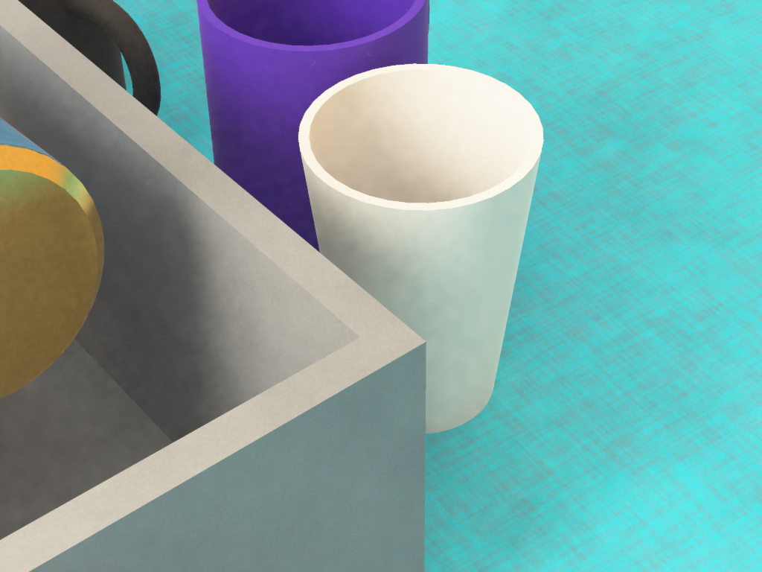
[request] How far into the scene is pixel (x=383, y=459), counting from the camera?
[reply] About 35.4 cm.
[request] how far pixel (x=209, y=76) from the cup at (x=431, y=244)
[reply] About 11.0 cm.
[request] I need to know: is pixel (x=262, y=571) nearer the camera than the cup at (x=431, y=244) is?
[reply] Yes.
